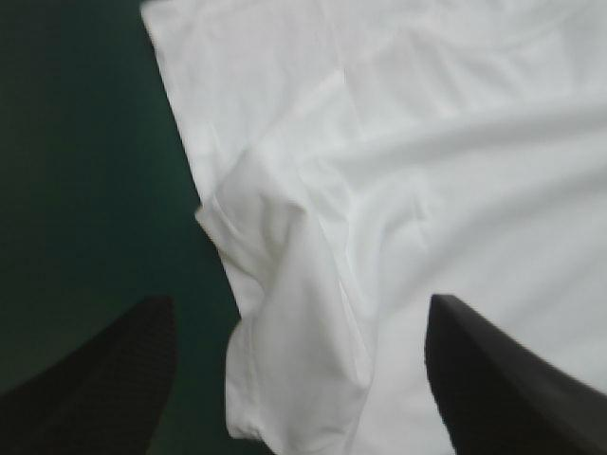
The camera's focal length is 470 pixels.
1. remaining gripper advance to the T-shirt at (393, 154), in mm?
About 214 millimeters
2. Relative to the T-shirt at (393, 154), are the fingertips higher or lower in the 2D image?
Lower
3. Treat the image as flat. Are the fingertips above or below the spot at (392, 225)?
Below
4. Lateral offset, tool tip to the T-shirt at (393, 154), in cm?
Right 6 centimeters
